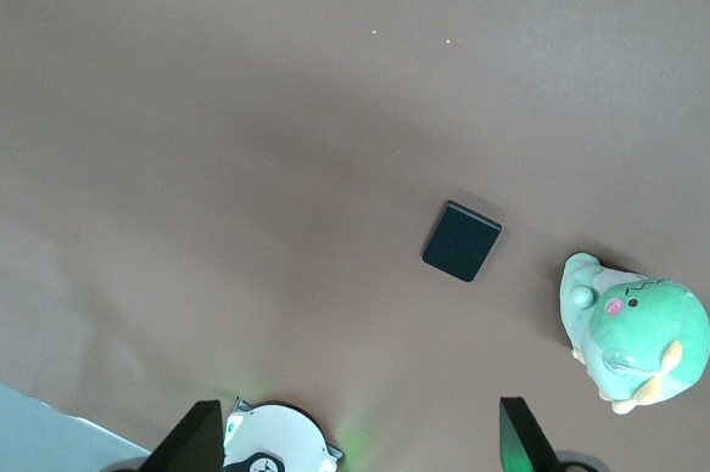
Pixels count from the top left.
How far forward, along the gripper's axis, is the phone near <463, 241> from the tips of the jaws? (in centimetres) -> 42 centimetres
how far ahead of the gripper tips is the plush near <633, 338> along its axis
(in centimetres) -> 24 centimetres
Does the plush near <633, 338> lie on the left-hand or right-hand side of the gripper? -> right
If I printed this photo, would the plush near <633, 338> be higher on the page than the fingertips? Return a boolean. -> true
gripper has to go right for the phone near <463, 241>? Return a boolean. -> true
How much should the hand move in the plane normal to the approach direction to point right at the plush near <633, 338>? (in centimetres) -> right: 23 centimetres, down: 6 centimetres
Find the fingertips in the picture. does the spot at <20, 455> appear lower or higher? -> lower
